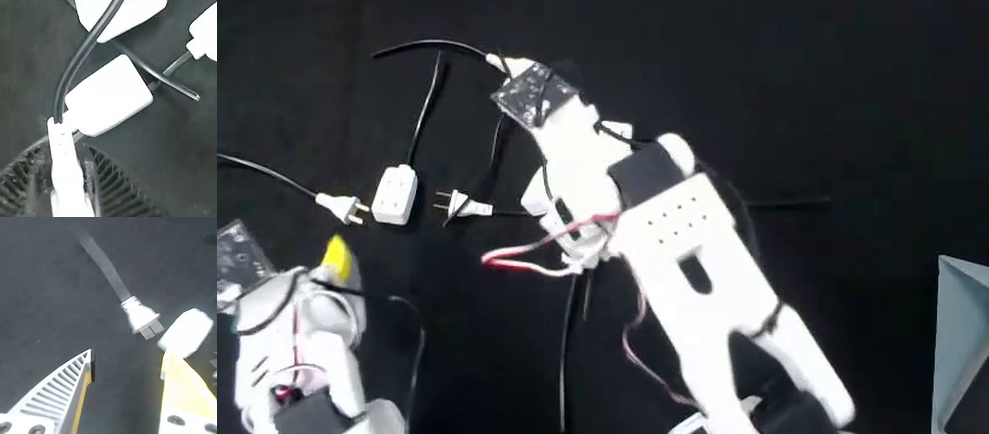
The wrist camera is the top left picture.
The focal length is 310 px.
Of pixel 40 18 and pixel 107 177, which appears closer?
pixel 107 177

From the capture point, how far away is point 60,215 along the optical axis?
120 millimetres

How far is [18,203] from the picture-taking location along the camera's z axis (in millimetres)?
95

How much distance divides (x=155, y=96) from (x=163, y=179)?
61 mm

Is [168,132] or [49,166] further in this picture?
[168,132]

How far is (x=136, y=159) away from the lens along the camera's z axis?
22.6cm

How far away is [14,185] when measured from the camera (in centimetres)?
10.2

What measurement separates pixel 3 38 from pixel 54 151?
0.364 feet

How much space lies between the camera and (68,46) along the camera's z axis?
0.208 meters

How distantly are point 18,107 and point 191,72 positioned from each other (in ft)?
0.390

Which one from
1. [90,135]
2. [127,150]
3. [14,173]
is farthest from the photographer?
[127,150]

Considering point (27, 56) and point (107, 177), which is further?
point (27, 56)

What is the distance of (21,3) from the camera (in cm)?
20.0

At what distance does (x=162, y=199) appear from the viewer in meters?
0.233

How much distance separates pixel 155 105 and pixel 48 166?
4.60 inches

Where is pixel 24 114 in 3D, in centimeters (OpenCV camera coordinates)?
(-5.7, 0.4, 21.2)

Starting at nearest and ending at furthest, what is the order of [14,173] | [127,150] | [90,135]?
[14,173] → [90,135] → [127,150]

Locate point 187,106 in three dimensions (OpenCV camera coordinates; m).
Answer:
(0.054, -0.001, 0.223)

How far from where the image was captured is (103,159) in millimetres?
121

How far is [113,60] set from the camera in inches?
8.34

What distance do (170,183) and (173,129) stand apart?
4.0cm

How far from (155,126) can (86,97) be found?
58 millimetres

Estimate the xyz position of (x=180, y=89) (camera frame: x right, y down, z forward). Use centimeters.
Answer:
(4.7, -1.3, 21.0)
